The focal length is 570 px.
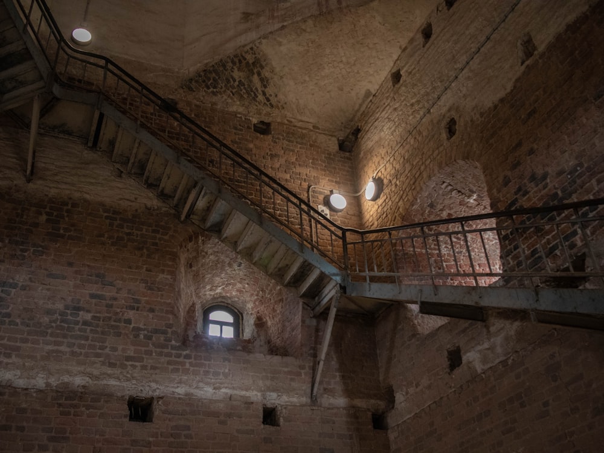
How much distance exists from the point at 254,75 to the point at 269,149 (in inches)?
61.6

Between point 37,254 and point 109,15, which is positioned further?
point 109,15

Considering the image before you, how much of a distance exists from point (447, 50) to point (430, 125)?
126 cm

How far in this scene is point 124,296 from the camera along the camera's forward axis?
837cm

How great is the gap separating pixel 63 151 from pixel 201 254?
9.23 ft

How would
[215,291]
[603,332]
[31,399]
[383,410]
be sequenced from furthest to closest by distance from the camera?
[215,291]
[383,410]
[31,399]
[603,332]

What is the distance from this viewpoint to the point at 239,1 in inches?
445

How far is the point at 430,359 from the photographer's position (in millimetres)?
8312

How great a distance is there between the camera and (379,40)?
1114 cm

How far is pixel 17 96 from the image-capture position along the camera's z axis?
8.16m

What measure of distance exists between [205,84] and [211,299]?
4.17 m

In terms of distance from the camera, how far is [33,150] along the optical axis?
8602 millimetres

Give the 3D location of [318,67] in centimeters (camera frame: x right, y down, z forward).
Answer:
(34, -321, 1162)

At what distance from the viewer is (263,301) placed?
415 inches

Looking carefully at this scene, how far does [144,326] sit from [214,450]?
2.00 meters

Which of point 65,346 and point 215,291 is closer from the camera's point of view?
point 65,346

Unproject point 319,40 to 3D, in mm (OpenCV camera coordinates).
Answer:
(338, -3656, 11250)

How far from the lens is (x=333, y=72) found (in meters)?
11.7

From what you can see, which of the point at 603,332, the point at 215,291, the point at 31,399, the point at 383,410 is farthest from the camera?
the point at 215,291

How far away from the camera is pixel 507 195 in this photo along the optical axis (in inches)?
300

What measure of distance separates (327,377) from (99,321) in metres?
3.47

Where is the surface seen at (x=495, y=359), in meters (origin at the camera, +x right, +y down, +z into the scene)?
(2.42, 1.66, 7.17)

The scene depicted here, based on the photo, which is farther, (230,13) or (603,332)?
(230,13)
